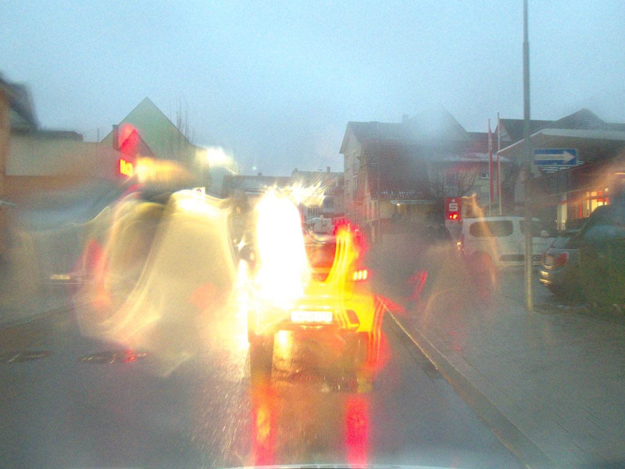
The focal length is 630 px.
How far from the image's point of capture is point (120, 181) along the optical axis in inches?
1183

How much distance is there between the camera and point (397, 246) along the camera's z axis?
41540 millimetres

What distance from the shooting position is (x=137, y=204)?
3368cm

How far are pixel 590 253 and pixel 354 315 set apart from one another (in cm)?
532

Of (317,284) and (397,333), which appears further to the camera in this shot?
(397,333)

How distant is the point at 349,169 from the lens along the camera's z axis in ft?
238

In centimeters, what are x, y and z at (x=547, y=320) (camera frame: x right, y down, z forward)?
(375, 131, 1005)

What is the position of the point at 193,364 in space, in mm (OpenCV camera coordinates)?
(-1337, 1390, 7111)

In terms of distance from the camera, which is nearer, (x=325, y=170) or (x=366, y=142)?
(x=325, y=170)

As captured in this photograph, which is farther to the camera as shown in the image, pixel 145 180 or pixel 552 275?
pixel 145 180

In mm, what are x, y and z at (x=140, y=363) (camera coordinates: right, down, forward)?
(-1950, 1394, 7182)

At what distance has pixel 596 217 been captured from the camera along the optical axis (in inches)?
418

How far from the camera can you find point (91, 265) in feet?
52.1

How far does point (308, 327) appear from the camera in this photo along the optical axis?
7.62m

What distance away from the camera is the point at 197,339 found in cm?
864

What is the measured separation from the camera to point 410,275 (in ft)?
65.6

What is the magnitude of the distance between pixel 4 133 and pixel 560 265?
23240 millimetres

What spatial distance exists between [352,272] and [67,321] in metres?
10.3

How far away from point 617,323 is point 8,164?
24387 mm

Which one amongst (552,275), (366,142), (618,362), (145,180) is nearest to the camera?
(618,362)

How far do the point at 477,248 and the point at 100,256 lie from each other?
11.6m

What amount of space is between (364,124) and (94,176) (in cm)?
4721

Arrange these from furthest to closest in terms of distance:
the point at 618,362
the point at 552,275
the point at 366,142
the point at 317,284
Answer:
the point at 366,142 > the point at 552,275 > the point at 317,284 > the point at 618,362
